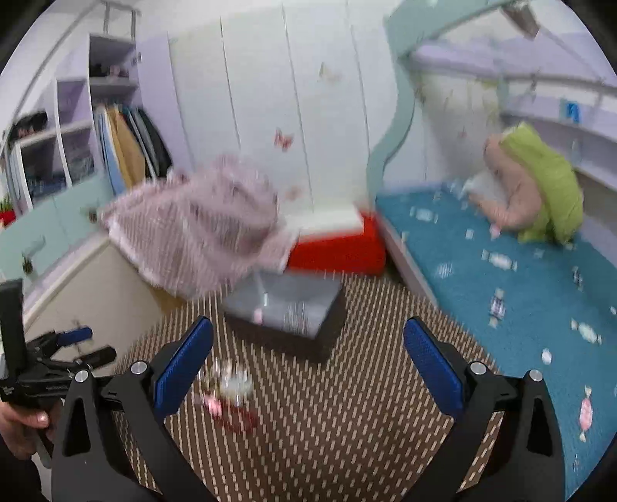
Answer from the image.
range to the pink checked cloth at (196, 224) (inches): 32.3
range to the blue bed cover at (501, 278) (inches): 26.0
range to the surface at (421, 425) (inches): 6.7
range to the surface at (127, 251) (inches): 32.9
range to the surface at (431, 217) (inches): 44.5
